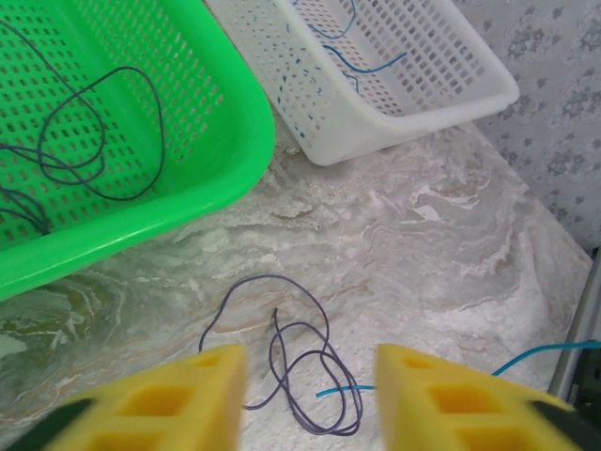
How far must the fingertips go to be at the green basket at (220, 135)?
Around 16.7cm to the green basket at (220, 135).
Fingertips: closer than 60cm to the white basket at (449, 82)?
Yep
